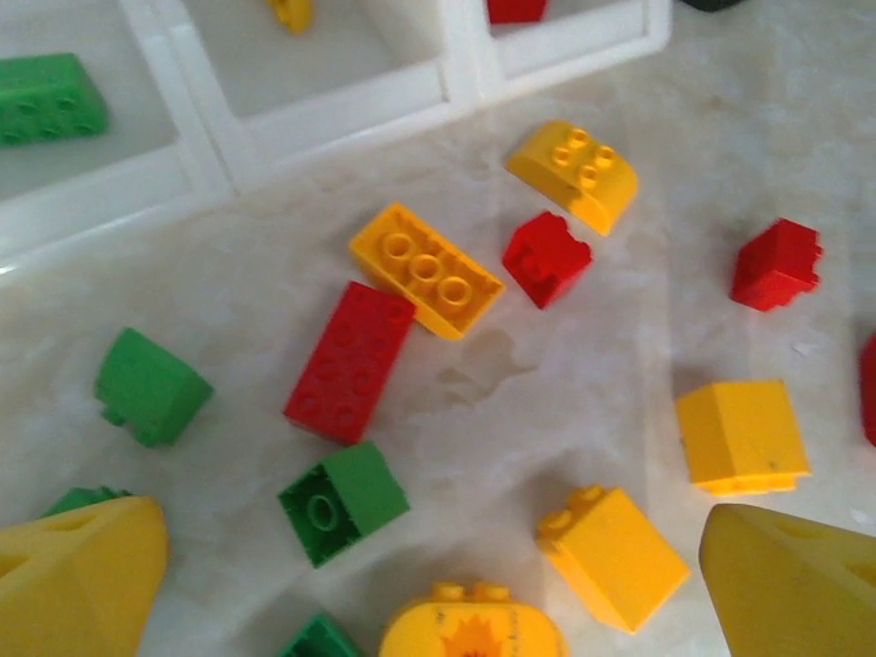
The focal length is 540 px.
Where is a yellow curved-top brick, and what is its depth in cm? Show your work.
Location: (575, 171)
Edges: (528, 137), (626, 205)
Size in pixels = √((626 − 528)² + (205 − 137)²) = 119 px
True size ≈ 6.0 cm
Distance = focal length × true size ÷ size in pixels = 540 × 6.0 ÷ 119 = 27.2 cm
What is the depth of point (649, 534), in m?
0.192
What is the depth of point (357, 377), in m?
0.216
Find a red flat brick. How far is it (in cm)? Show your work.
Location: (349, 364)
Edges: (318, 433), (383, 291)
Size in pixels = √((383 − 318)² + (433 − 291)²) = 156 px
True size ≈ 6.4 cm
Distance = focal length × true size ÷ size in pixels = 540 × 6.4 ÷ 156 = 22.2 cm
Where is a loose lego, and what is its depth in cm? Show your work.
Location: (411, 267)
Edges: (366, 227), (479, 318)
Size in pixels = √((479 − 366)² + (318 − 227)²) = 145 px
True size ≈ 6.5 cm
Distance = focal length × true size ÷ size in pixels = 540 × 6.5 ÷ 145 = 24.2 cm
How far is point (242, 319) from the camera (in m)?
0.241
